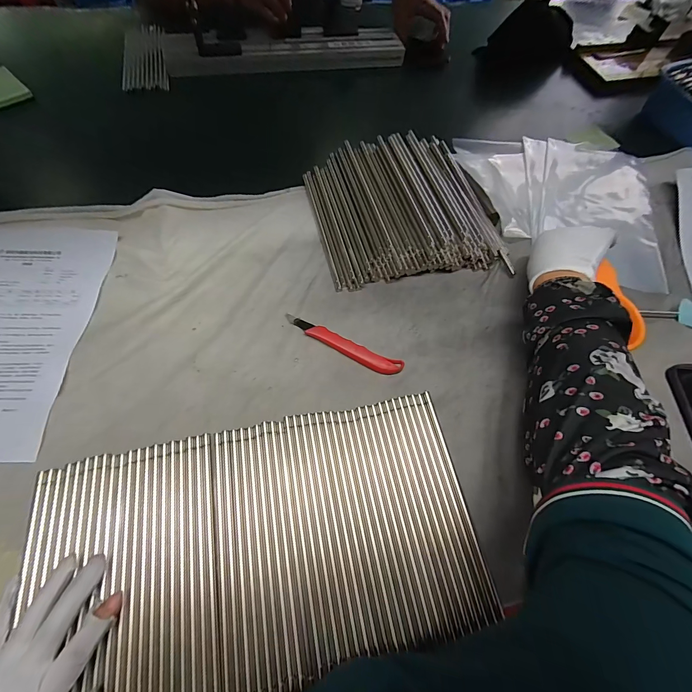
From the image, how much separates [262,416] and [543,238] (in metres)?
0.41

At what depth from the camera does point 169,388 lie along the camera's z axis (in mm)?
352

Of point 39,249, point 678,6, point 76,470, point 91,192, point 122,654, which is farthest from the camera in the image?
point 678,6

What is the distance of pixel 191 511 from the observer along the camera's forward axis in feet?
0.99

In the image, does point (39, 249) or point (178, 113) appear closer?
point (39, 249)

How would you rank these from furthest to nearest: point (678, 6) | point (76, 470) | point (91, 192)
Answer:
point (678, 6), point (91, 192), point (76, 470)

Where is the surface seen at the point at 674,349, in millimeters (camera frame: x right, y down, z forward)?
(423, 5, 410)

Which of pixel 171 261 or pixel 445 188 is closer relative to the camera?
pixel 171 261

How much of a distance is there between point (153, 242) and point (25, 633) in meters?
0.41

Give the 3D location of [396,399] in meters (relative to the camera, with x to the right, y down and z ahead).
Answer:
(0.058, 0.062, 0.363)

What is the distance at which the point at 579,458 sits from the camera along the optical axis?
8.66 inches

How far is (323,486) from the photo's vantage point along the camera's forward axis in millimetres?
318

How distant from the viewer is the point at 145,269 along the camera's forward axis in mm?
422

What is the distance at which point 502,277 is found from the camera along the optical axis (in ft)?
1.49

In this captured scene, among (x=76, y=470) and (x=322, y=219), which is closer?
(x=76, y=470)

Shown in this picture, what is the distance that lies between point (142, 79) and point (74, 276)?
44.5 cm

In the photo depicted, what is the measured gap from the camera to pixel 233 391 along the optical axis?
359 mm

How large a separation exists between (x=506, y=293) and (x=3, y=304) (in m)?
0.64

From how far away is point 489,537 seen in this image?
30.7 cm

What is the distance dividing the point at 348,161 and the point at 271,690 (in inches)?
24.56

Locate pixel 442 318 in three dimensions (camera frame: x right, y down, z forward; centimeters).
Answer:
(12.8, -3.6, 42.1)

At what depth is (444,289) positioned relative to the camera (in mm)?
442

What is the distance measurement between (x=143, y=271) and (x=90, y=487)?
26.0 centimetres
